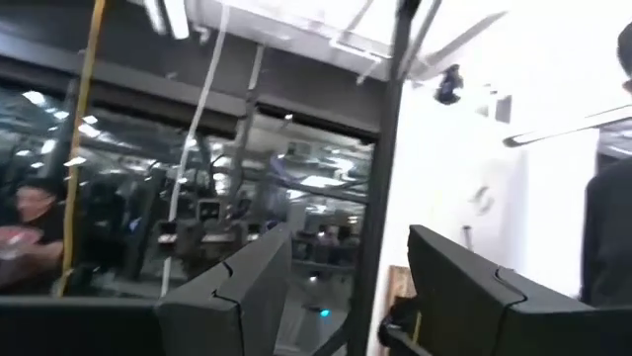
**Looking at this photo, what's the depth of the surface at (x=97, y=217) (metres)?**
2.99 meters

**For this image, determine the depth of the surface at (x=425, y=258). In metres, please.**
0.09 meters

**Find the distance between the surface at (x=333, y=214) and the camera. In metres, please.**
3.94 meters

**Which one is closer to the lens, the surface at (x=303, y=35) or the surface at (x=36, y=216), in this image?**
the surface at (x=36, y=216)

**Give an estimate of the distance between the surface at (x=416, y=200) and the surface at (x=36, y=216). In metres, please.**
3.13 meters

